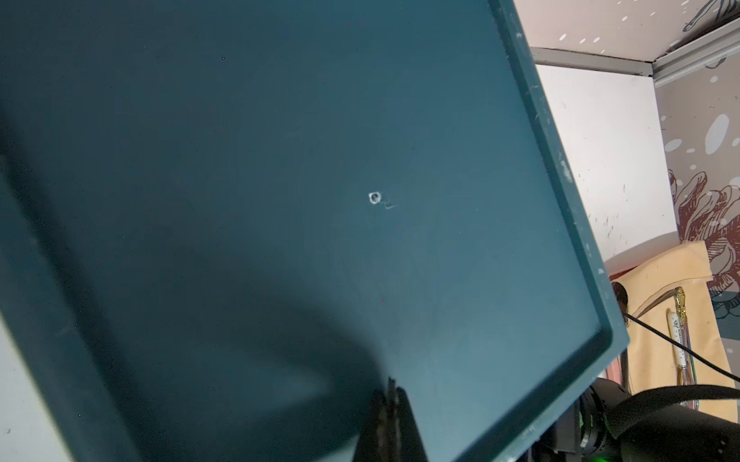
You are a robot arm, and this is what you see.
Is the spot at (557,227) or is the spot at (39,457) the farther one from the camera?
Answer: The spot at (39,457).
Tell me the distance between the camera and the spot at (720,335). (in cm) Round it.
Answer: 51 centimeters.
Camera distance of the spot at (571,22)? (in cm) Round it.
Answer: 45 centimeters.
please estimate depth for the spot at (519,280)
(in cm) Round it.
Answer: 12 centimeters.
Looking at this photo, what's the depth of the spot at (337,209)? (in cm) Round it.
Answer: 10 centimeters.
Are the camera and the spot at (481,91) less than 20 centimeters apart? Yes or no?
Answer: Yes.
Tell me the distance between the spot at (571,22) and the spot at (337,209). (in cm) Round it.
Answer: 56 centimeters.
